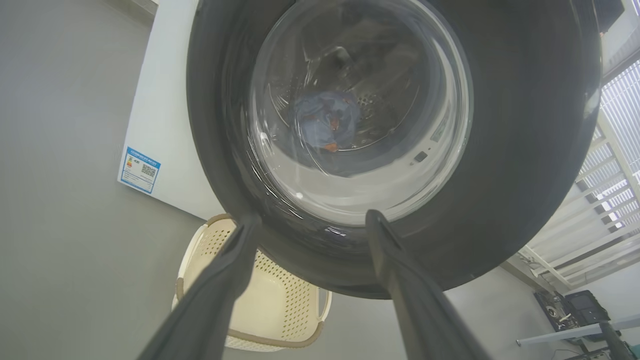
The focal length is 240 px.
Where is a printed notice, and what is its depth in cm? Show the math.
Location: (141, 168)
Edge pixels: (124, 163), (156, 178)
Size in the image = √((156 − 124)² + (178 − 163)²) = 35 px
Real size ≈ 6.9 cm
Depth = focal length × real size ÷ size in the image = 240 × 6.9 ÷ 35 = 47.3 cm
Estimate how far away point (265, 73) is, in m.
0.381
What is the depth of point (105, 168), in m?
0.546
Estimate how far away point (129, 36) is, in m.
0.870
